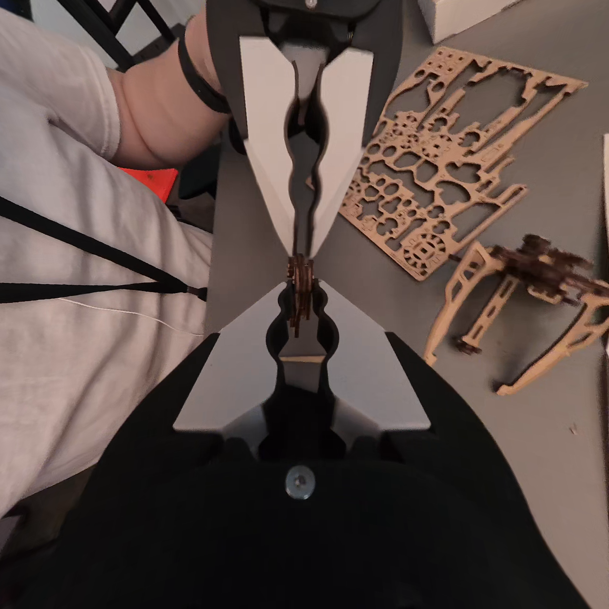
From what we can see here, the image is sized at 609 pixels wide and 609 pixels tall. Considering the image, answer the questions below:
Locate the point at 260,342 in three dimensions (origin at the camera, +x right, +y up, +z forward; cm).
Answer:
(-1.6, -1.4, 9.0)

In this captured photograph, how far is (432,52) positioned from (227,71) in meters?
0.257

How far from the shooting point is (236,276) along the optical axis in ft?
0.921

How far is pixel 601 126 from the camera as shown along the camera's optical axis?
17.9 cm

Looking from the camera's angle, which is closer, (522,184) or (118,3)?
(522,184)

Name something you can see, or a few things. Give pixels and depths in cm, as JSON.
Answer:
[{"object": "grey table", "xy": [546, 463], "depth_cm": 14.5}, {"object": "laser-cut wooden sheet", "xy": [445, 165], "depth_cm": 21.4}, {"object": "partly built wooden model", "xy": [527, 280], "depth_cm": 13.3}]

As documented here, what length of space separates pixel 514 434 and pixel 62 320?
1.094 feet

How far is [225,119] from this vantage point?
0.282 metres

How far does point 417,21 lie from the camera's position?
274 millimetres

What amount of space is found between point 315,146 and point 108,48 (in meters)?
1.628

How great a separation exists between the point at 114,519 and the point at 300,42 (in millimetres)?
197

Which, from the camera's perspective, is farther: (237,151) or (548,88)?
(237,151)

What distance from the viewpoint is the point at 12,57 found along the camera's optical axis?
232 mm

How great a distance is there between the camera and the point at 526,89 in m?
0.201

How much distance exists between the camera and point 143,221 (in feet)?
0.917

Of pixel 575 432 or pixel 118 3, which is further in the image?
pixel 118 3

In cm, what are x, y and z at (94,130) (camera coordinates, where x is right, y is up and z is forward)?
(-23.5, 19.6, 28.7)

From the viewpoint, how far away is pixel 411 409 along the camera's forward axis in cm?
6.8
